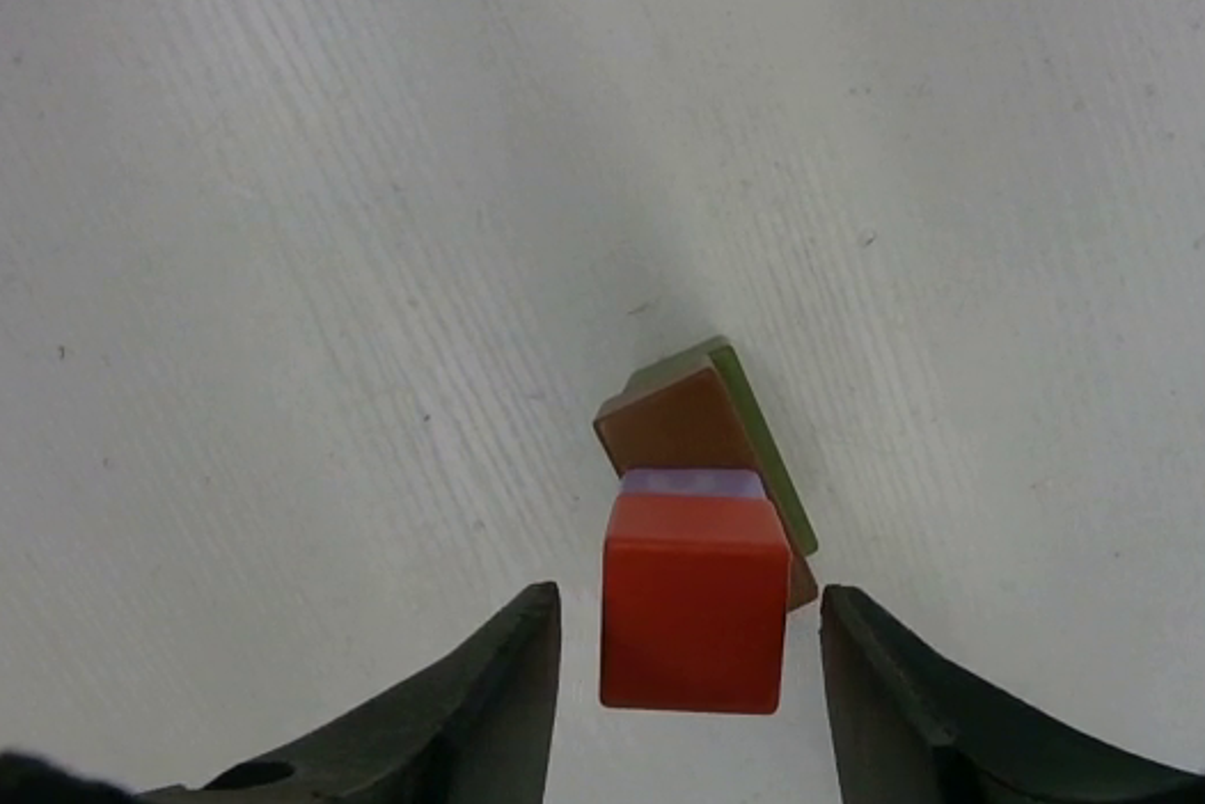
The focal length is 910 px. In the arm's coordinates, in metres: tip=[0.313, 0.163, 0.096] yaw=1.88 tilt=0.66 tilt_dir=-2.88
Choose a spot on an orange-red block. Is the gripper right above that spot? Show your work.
Orange-red block: at (690, 601)
Going straight down, the gripper lands at: (699, 583)
Offset right in the image ≈ -0.001 m
Offset up in the image ≈ -0.001 m
Image right, in the arm's axes = (cos(yaw), sin(yaw)) = (cos(1.88), sin(1.88)) = (-0.304, 0.953)
Image up, in the arm's axes = (-sin(yaw), cos(yaw)) = (-0.953, -0.304)
Move = offset right × image right + offset up × image up = -0.001 × (-0.304, 0.953) + (-0.001) × (-0.953, -0.304) = (0.001, -0.001) m
Goal = tip + move = (0.313, 0.163) + (0.001, -0.001) = (0.314, 0.162) m
Distance to move = √(0.001² + (-0.001)²) = 0.001 m
Lined up (within 0.02 m)? 0.001 < 0.02, so yes
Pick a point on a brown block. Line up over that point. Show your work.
Brown block: at (679, 406)
Going straight down, the gripper lands at: (699, 583)
Offset right in the image ≈ -0.003 m
Offset up in the image ≈ 0.021 m
Image right, in the arm's axes = (cos(yaw), sin(yaw)) = (cos(1.88), sin(1.88)) = (-0.304, 0.953)
Image up, in the arm's axes = (-sin(yaw), cos(yaw)) = (-0.953, -0.304)
Move = offset right × image right + offset up × image up = -0.003 × (-0.304, 0.953) + 0.021 × (-0.953, -0.304) = (-0.019, -0.009) m
Goal = tip + move = (0.313, 0.163) + (-0.019, -0.009) = (0.294, 0.154) m
Distance to move = √((-0.019)² + (-0.009)²) = 0.021 m
Lined up before moving (within 0.02 m)? 0.021 ≥ 0.02, so no
